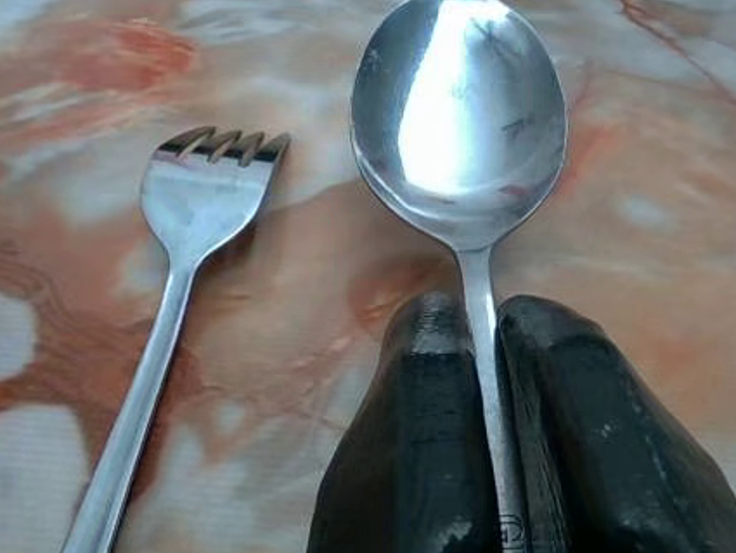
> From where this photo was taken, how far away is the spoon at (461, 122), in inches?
5.1 inches
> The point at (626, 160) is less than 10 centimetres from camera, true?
no
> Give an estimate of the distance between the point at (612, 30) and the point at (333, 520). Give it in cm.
20.4 centimetres
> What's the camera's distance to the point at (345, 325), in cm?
12.5 centimetres
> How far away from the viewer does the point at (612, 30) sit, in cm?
22.5 centimetres
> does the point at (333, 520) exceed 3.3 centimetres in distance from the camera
yes
